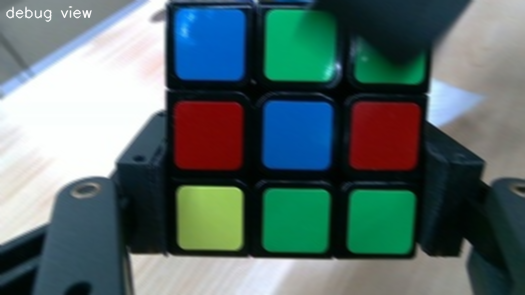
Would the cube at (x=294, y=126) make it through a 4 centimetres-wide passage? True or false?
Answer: true
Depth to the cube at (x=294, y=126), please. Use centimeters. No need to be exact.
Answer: 8 centimetres
